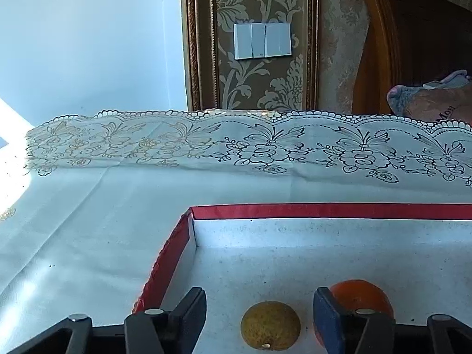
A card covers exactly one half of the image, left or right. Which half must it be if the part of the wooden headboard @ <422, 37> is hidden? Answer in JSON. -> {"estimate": "right"}
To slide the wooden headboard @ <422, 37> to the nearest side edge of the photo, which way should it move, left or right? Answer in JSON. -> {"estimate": "right"}
